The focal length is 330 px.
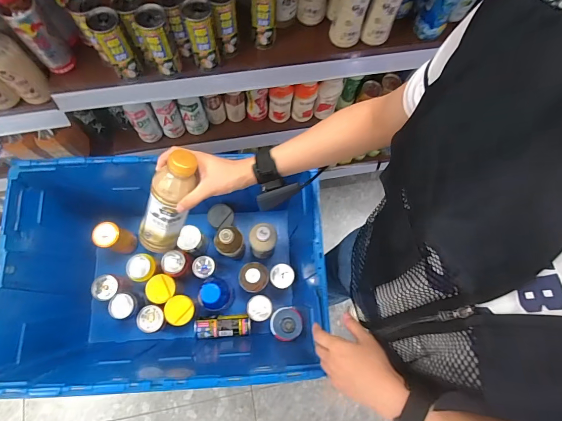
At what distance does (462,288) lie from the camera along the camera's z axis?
0.911 feet

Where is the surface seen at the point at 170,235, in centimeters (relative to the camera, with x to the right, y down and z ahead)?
(-18.3, 4.1, 54.6)

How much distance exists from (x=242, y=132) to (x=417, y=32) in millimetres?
513

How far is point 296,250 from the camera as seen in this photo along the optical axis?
0.894 m

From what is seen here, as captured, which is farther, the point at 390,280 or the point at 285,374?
the point at 285,374

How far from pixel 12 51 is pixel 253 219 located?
1.992 ft

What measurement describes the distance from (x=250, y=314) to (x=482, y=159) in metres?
0.615

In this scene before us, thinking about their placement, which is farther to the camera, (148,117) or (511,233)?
(148,117)

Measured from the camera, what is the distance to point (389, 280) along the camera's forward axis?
0.408 metres

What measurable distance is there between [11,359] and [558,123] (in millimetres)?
820

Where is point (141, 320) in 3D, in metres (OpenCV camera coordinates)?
(-0.317, 0.251, 0.753)

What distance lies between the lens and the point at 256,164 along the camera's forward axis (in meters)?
0.488

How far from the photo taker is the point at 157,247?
1.858 feet

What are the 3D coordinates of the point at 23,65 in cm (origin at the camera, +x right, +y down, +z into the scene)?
(-48.9, -27.5, 62.5)

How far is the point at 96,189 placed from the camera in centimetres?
72.8

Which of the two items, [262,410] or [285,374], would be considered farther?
[262,410]

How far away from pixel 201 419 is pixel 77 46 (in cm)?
120.2

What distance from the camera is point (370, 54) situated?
2.343 ft

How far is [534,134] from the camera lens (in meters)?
0.199

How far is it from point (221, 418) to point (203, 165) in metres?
1.068

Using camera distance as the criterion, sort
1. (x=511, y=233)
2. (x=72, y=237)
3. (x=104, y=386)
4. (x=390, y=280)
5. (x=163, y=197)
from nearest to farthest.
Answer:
(x=511, y=233) → (x=390, y=280) → (x=163, y=197) → (x=104, y=386) → (x=72, y=237)

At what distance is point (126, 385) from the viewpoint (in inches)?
21.18

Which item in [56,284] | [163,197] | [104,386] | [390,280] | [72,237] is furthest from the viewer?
[72,237]
